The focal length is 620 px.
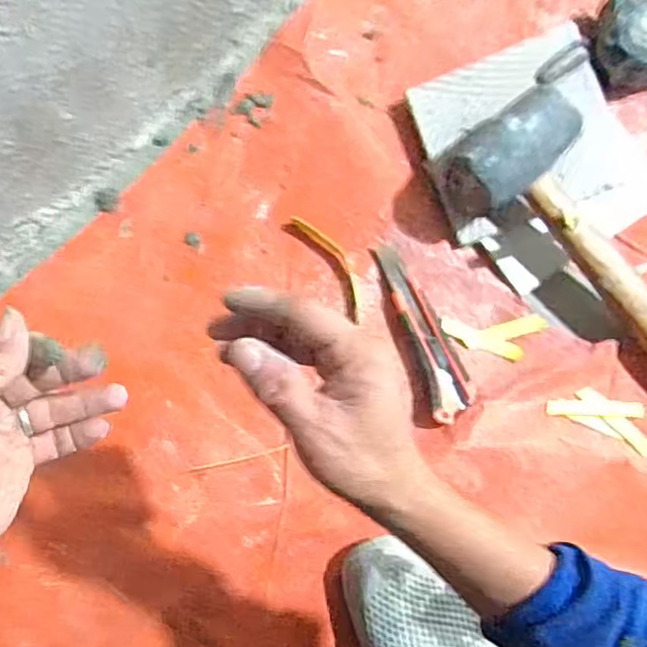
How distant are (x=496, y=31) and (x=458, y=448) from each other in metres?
0.373

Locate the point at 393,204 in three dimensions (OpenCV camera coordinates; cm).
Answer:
(5.4, -9.7, 62.1)

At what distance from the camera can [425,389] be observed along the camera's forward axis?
1.937ft

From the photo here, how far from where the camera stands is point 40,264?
0.602 meters

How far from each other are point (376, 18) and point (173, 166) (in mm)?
231

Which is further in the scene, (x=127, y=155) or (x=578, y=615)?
(x=127, y=155)

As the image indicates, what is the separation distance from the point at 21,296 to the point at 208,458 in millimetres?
246

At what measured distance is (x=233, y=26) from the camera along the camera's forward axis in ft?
2.058

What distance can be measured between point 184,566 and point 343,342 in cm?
35.2

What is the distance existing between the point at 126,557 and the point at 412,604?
26.4cm

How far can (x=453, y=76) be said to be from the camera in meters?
0.644

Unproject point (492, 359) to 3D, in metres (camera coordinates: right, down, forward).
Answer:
(0.142, 0.040, 0.602)

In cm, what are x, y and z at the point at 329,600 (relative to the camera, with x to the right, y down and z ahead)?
(0.6, 25.5, 54.9)

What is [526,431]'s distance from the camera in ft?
1.939

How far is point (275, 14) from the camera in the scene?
2.158ft

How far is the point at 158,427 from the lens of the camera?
0.566 meters

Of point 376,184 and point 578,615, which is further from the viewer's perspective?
point 376,184

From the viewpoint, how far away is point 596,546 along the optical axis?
0.595m

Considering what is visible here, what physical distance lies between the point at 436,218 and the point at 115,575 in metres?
0.444

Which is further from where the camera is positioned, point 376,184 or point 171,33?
point 376,184

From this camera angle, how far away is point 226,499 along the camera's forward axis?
0.562m
